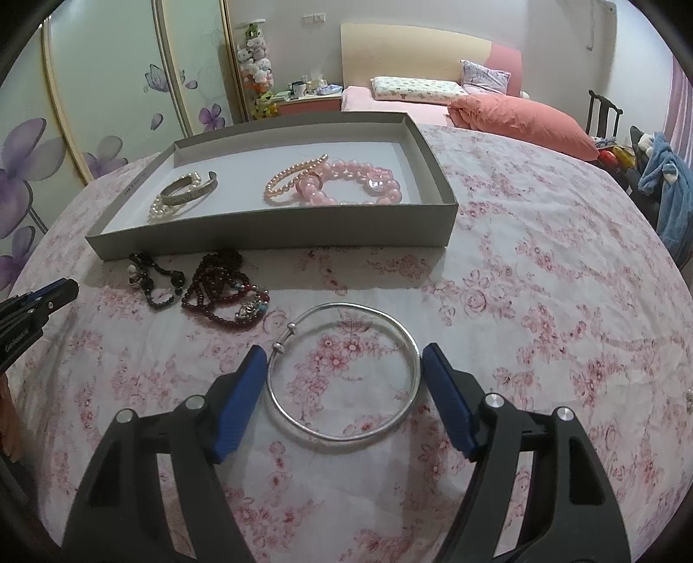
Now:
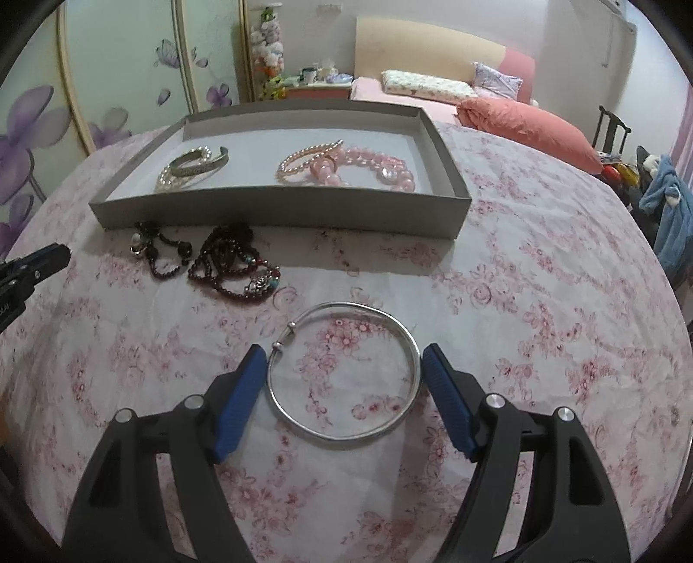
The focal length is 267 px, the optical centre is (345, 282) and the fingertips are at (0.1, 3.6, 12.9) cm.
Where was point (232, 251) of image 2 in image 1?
[221, 279]
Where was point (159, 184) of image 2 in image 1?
[152, 214]
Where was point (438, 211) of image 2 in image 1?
[425, 219]
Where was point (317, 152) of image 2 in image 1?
[302, 170]
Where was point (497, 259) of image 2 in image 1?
[492, 263]
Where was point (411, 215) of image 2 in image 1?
[398, 226]
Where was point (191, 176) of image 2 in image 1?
[182, 204]
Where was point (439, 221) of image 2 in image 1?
[427, 230]
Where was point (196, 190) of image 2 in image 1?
[187, 219]
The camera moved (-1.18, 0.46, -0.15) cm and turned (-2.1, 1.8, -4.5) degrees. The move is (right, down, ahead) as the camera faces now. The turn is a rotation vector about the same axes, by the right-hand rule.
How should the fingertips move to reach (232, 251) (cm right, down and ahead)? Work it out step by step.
In image 1: (221, 279)
Lens distortion: too large to triangulate
Depth by eye ≈ 15.2 cm
Right of the camera ≈ -6.9 cm
Down from the camera ≈ -1.9 cm
Offset = (right, down, depth) - fingertips = (-6.9, -1.9, 15.2) - (0.1, 3.6, 12.9) = (-7.0, -5.5, 2.3) cm
Would closing now pinch that exact spot? no
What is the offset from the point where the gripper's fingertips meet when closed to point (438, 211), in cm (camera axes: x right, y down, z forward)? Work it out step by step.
In image 1: (425, 219)
Lens distortion: too large to triangulate
Depth by eye ≈ 15.2 cm
Right of the camera ≈ 5.7 cm
Down from the camera ≈ -4.4 cm
Offset = (right, down, depth) - fingertips = (5.7, -4.4, 15.2) - (0.1, 3.6, 12.9) = (5.6, -8.0, 2.3) cm
Would closing now pinch that exact spot? no
